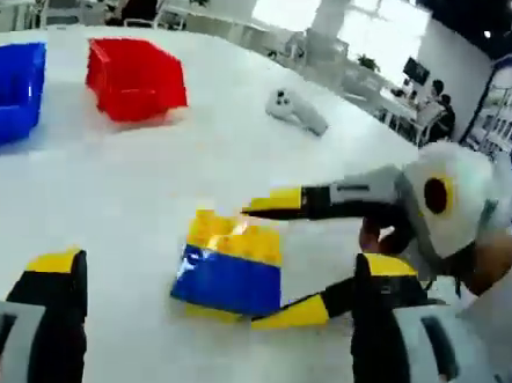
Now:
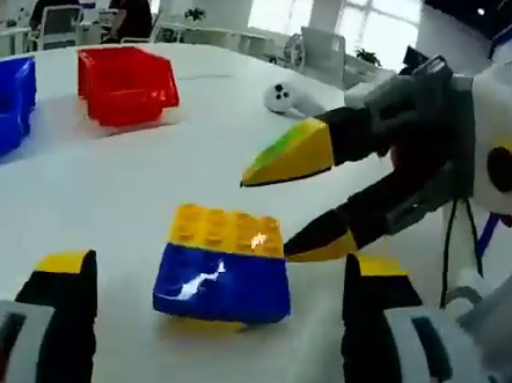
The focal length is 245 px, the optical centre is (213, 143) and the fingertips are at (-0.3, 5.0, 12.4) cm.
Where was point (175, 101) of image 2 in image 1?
[183, 102]
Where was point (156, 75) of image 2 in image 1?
[167, 75]
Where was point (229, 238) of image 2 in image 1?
[237, 246]
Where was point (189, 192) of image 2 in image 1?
[194, 196]
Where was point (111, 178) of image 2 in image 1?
[122, 178]
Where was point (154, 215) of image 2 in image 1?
[159, 222]
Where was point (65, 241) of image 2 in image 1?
[69, 241]
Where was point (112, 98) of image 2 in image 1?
[124, 96]
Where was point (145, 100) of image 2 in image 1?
[155, 99]
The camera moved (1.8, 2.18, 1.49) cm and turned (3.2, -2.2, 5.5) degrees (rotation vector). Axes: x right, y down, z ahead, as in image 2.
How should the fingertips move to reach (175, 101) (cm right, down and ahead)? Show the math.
Same point in image 1: (183, 102)
Lens distortion: small
With the camera's turn undone = (183, 102) rotated by (-3.2, 2.2, -5.5) degrees = (190, 119)
Parallax in y = 119 - 101 = 18 px
Pixels from centre = 119 - 143 = -24 px
Depth = (focal length * move down - pixels from centre * move ahead) / parallax = (245 * 2.18 - (-24) * 1.49) / 18 = (534.1 - (-35.76)) / 18 = 569.86 / 18 = 31.7 cm
Right of the camera ≈ -5.0 cm
Down from the camera ≈ -5.6 cm
Offset = (right, down, depth) - fingertips = (-5.0, -5.6, 31.7) - (-0.3, 5.0, 12.4) = (-4.7, -10.6, 19.3) cm
Between the fingers? no
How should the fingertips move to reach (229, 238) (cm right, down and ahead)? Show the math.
Same point in image 1: (237, 246)
Lens distortion: too large to triangulate
Estimated depth ≈ 12.1 cm
Right of the camera ≈ 0.9 cm
Down from the camera ≈ 4.9 cm
Offset = (right, down, depth) - fingertips = (0.9, 4.9, 12.1) - (-0.3, 5.0, 12.4) = (1.2, -0.1, -0.3) cm
Between the fingers? yes
